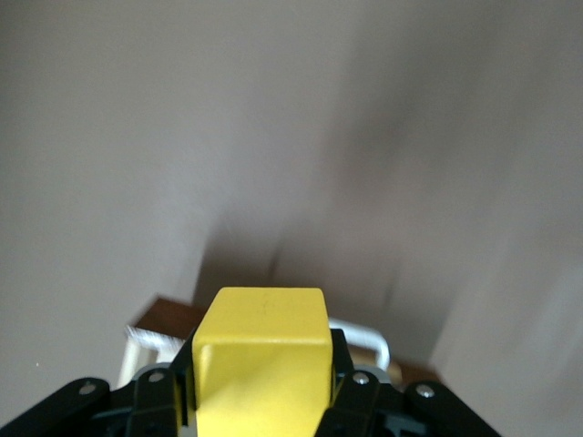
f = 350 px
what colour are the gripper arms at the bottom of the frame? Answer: The gripper arms are black.
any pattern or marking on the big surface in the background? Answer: no pattern, just soft shadows
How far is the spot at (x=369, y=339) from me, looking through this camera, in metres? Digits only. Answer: 0.350
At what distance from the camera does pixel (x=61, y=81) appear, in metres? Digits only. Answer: 0.430
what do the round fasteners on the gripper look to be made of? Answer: metal
